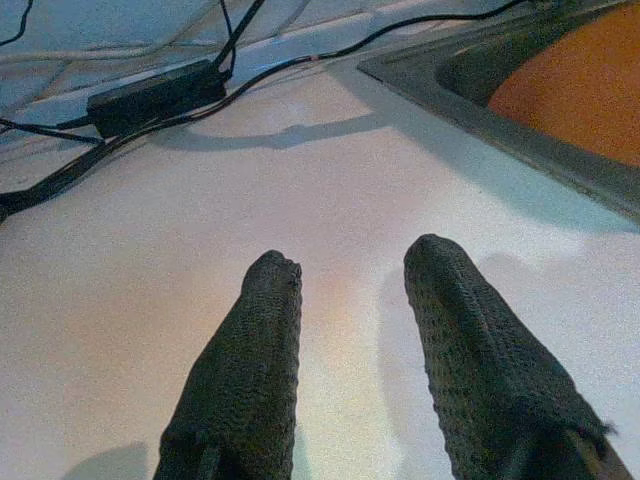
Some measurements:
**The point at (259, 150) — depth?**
29 cm

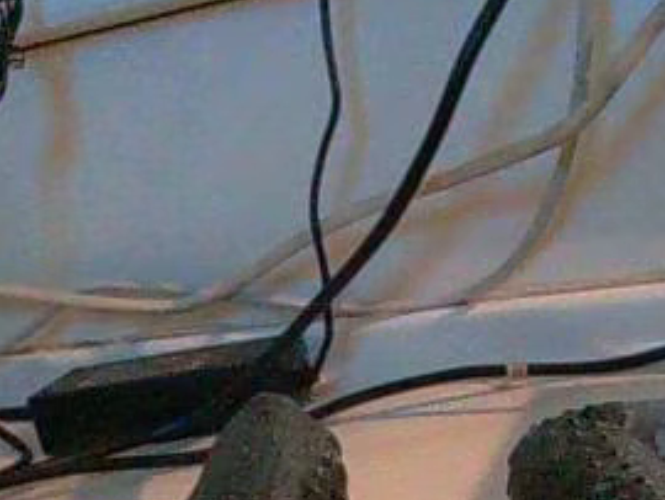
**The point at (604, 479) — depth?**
8 cm

